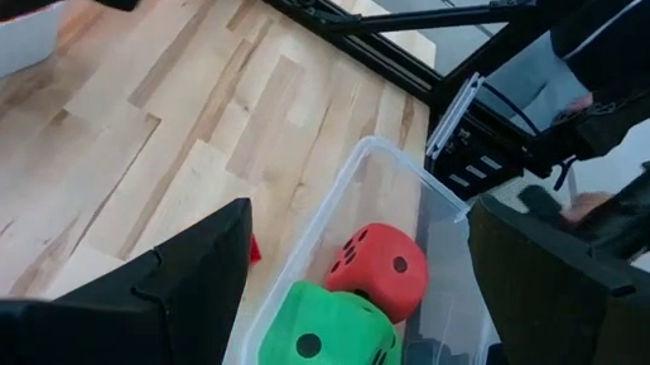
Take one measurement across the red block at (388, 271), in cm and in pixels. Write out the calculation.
True size ≈ 9.6 cm
Opposite edges: (342, 248), (424, 290)
Size in pixels = sqrt((424 - 342)^2 + (290 - 248)^2) = 92 px
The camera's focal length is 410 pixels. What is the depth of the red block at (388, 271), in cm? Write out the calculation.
Depth = focal length * true size / size in pixels = 410 * 9.6 / 92 = 42.8 cm
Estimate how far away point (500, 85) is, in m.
0.826
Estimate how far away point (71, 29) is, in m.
0.459
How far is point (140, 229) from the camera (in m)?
0.397
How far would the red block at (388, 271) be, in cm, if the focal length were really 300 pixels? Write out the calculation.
Depth = focal length * true size / size in pixels = 300 * 9.6 / 92 = 31.3 cm
